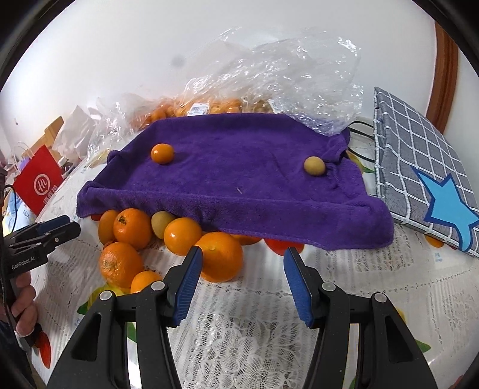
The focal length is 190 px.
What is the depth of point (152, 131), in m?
0.306
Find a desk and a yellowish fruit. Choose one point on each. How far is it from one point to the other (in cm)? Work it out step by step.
Desk: at (269, 329), depth ~ 11.0 cm
Yellowish fruit: at (314, 166), depth ~ 20.0 cm
Difference across the image ~ 14.8 cm
Depth difference = 20.0 - 11.0 = 9.0 cm
Total distance = sqrt(difference across the image**2 + depth difference**2) = sqrt(14.8**2 + 9.0**2) = 17.3 cm
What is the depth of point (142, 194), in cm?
16.5
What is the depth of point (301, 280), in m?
0.085
